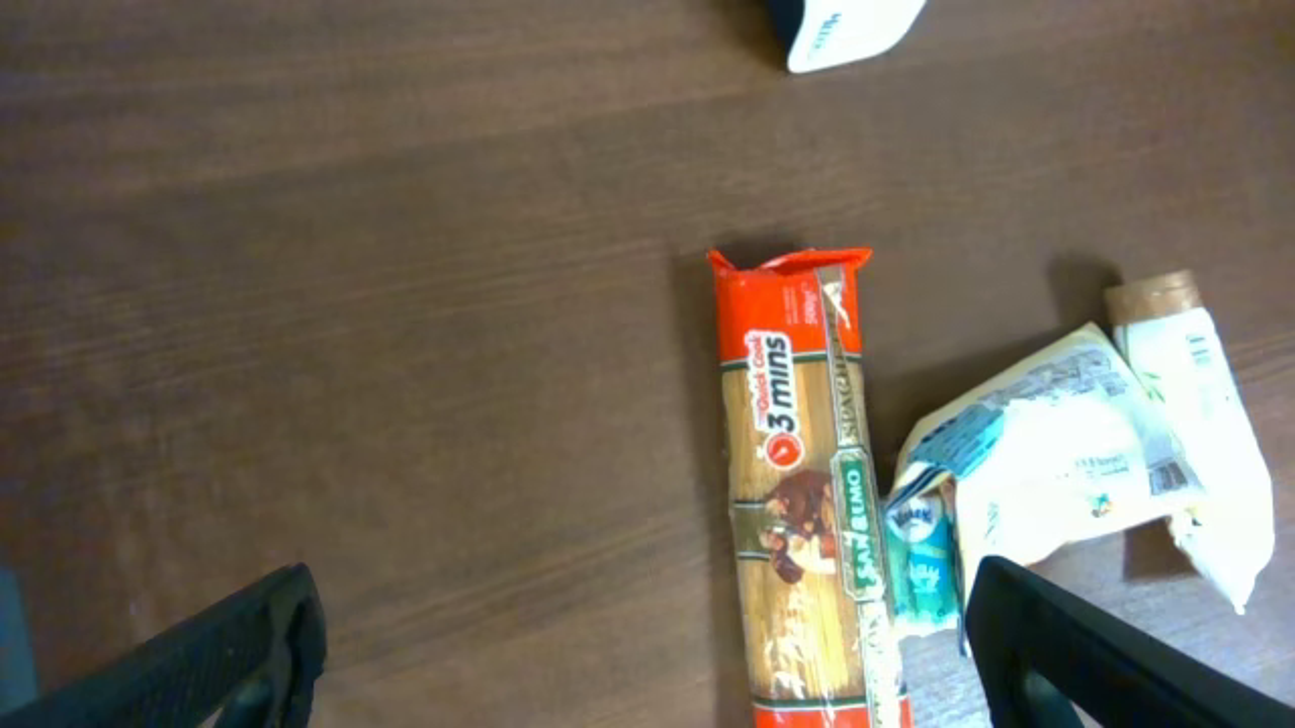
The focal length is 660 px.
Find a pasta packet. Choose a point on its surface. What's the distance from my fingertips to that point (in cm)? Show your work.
Where the fingertips would meet: pixel (643, 598), depth ~ 9.5 cm
Pasta packet: pixel (802, 484), depth ~ 35.4 cm
Forward = object depth - fingertip depth = 35.4 - 9.5 = 25.9 cm
Right of the fingertips ~ 8.3 cm
Down from the fingertips ~ 3.0 cm
Total distance = sqrt(forward**2 + right**2 + down**2) = sqrt(25.9**2 + 8.3**2 + 3.0**2) = 27.4 cm
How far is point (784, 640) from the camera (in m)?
0.347
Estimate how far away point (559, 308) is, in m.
0.384
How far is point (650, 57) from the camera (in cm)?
42.0
